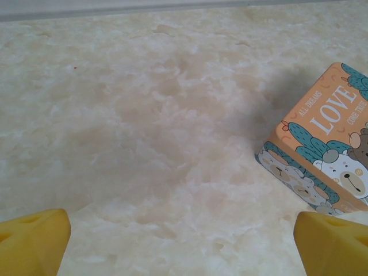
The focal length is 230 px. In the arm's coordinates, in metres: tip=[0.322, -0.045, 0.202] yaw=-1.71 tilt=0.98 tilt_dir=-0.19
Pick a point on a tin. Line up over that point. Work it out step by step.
Tin: pixel (322, 143)
Going straight down, the gripper lands at: (167, 252)
Offset right in the image ≈ 0.168 m
Offset up in the image ≈ 0.106 m
Image right, in the arm's axes = (cos(yaw), sin(yaw)) = (cos(-1.71), sin(-1.71)) = (-0.139, -0.990)
Image up, in the arm's axes = (-sin(yaw), cos(yaw)) = (0.990, -0.139)
Move = offset right × image right + offset up × image up = 0.168 × (-0.139, -0.990) + 0.106 × (0.990, -0.139) = (0.082, -0.181) m
Target = tip + move = (0.322, -0.045) + (0.082, -0.181) = (0.404, -0.226) m
Length of the move = √(0.082² + (-0.181)²) = 0.199 m
Lined up before the move (within 0.02 m)? 0.199 ≥ 0.02, so no
